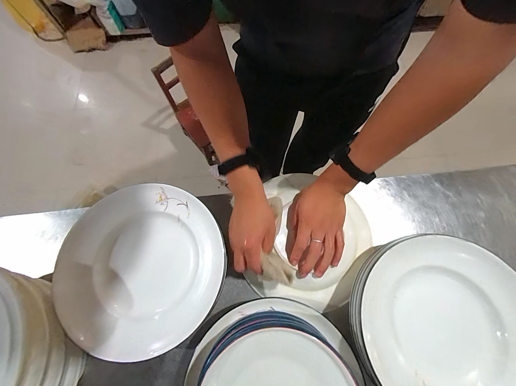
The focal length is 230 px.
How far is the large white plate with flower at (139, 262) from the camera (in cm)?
42.4
